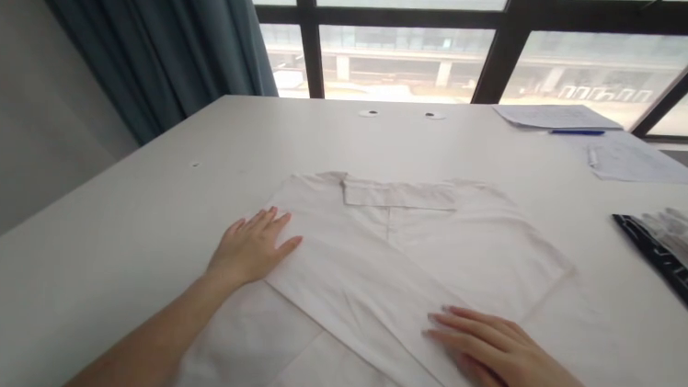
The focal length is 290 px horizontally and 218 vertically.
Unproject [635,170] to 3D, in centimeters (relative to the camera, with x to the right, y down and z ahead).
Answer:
(62.9, -6.5, 57.7)

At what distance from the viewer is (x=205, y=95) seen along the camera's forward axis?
1.249 metres

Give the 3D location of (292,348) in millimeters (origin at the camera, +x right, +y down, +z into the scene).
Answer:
(-52, 214, 296)

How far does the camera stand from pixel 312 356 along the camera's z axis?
0.945 ft

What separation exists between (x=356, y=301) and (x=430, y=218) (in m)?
0.208

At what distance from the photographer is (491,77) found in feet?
3.977

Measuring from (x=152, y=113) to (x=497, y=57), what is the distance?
1458 mm

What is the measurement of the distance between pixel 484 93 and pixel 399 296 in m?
1.328

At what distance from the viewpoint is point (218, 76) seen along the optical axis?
3.861ft

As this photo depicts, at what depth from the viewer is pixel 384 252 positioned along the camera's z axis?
1.309 ft

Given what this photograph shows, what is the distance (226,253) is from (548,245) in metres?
0.444

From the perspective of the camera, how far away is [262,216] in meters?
0.451

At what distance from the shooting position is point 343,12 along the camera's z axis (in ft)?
3.808

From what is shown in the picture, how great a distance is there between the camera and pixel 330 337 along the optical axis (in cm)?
30.2

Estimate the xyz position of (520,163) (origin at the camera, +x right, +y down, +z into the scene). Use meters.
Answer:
(0.394, -0.088, 0.615)

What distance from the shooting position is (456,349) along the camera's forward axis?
0.266 m
